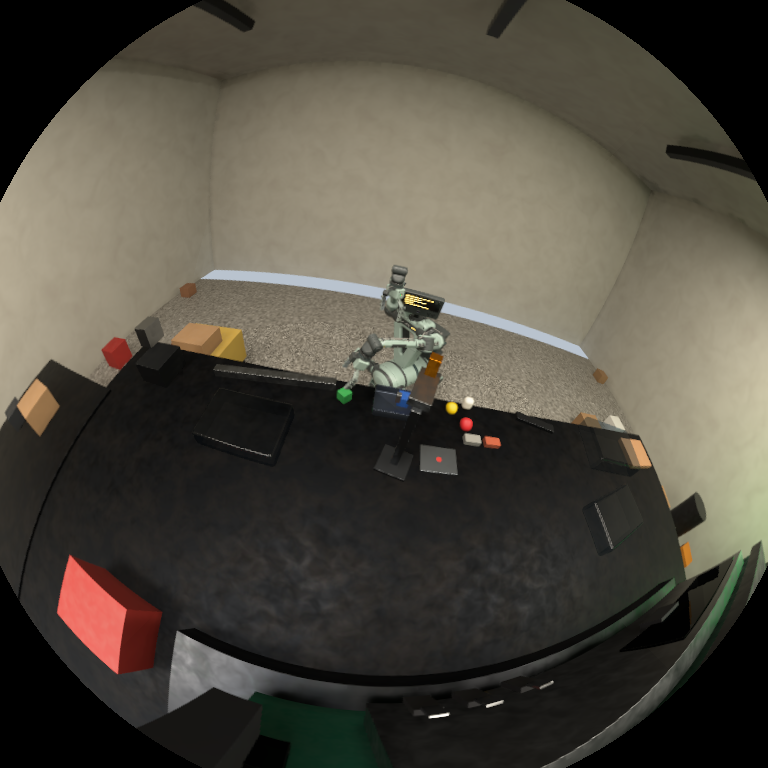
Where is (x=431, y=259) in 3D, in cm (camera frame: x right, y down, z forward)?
(82.3, -215.7, 402.5)

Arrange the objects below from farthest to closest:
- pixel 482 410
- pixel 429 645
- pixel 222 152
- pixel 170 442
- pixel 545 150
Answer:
pixel 222 152 > pixel 545 150 > pixel 482 410 > pixel 170 442 > pixel 429 645

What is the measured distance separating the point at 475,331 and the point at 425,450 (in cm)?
327.4

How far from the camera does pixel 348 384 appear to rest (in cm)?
109.9

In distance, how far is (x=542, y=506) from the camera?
1.011 metres

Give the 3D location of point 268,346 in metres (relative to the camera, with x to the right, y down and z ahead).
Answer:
(-1.350, -0.438, 2.764)

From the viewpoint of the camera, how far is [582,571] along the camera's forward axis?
739 mm

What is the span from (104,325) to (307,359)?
123.17 inches

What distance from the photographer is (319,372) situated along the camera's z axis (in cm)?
260.6

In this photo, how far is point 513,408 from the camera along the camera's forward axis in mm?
2744

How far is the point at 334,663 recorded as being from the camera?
0.459 meters

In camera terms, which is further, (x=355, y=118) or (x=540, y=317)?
(x=540, y=317)

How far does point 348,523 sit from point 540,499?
94.9cm

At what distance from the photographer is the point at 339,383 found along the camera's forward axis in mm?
1389

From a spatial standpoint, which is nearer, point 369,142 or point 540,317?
point 369,142

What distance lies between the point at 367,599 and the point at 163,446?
110.5 centimetres

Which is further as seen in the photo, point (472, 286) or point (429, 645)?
point (472, 286)

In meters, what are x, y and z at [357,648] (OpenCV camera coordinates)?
(-0.087, 0.872, 0.516)

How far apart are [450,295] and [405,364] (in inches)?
126.59

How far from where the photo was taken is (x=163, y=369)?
1.053 m

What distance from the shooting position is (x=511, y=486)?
42.66 inches

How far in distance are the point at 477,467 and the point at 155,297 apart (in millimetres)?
4890

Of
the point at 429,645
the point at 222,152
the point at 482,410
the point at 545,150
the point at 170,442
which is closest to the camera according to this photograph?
the point at 429,645
